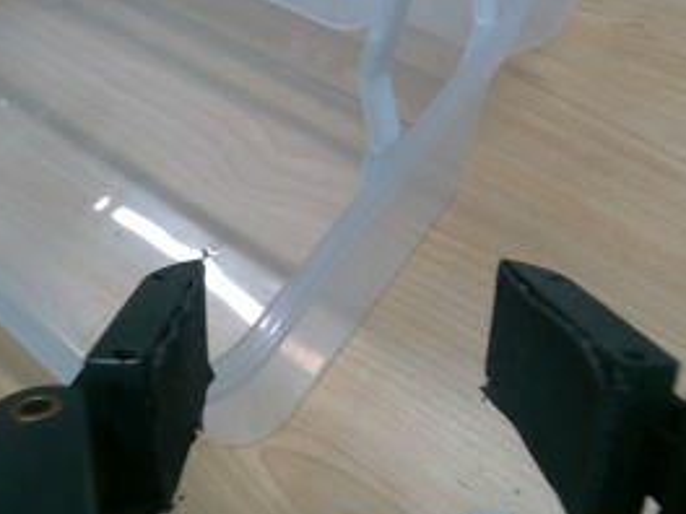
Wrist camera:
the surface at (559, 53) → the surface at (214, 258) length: 20.7 centimeters
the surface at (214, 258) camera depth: 25.3 centimeters
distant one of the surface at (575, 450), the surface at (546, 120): The surface at (546, 120)
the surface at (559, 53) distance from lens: 30.3 centimeters
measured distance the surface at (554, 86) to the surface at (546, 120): 2.3 centimeters
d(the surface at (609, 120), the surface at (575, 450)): 24.4 centimeters
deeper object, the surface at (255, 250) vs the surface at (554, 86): The surface at (554, 86)
